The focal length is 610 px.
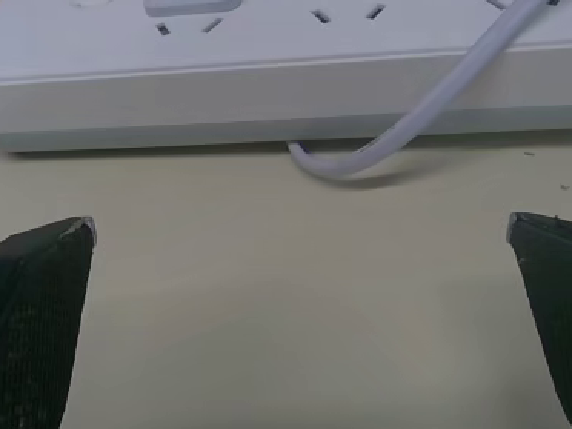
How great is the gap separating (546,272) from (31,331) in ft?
0.233

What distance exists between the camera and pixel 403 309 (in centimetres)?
13.6

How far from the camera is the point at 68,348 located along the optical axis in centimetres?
8.6

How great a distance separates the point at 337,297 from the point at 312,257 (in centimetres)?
1.4

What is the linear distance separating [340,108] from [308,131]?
1.2cm

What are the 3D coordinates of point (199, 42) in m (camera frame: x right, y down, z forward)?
(-0.024, -0.048, 0.165)

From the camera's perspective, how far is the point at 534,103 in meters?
0.161

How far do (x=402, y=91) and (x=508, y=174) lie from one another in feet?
0.118

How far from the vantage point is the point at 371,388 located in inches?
4.83

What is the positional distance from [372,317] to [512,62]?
7.3cm

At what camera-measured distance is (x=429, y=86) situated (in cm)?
15.8

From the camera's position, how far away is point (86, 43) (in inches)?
6.75

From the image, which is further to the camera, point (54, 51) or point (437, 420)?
point (54, 51)

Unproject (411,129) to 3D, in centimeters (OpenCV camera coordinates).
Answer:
(3.0, -2.1, 14.8)

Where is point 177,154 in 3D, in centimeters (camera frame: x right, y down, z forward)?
(-3.3, -1.8, 18.2)

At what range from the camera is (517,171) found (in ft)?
0.537

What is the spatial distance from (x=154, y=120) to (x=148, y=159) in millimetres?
16

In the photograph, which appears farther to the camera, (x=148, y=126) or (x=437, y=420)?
(x=148, y=126)

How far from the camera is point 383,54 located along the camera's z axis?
6.02 inches

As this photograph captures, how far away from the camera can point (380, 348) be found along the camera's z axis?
0.129m
